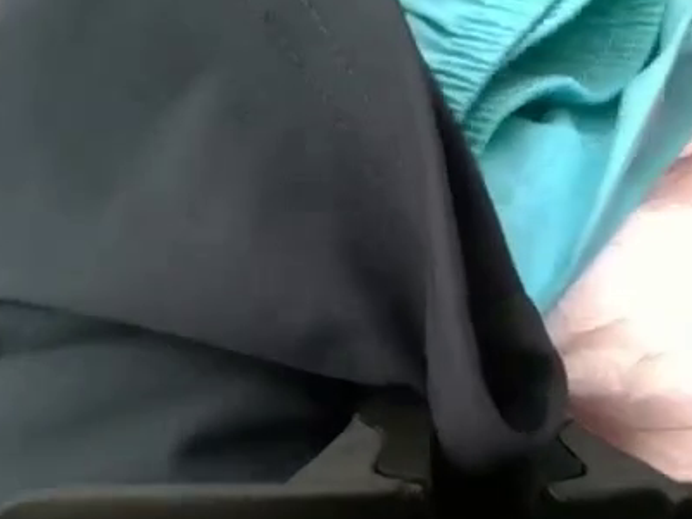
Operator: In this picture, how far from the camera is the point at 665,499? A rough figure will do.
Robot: 4 cm
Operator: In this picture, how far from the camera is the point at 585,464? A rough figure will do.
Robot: 6 cm
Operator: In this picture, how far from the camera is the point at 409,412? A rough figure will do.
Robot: 8 cm
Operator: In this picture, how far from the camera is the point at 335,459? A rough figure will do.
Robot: 6 cm
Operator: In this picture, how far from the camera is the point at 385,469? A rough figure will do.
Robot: 6 cm
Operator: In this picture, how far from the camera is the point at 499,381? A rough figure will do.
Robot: 8 cm
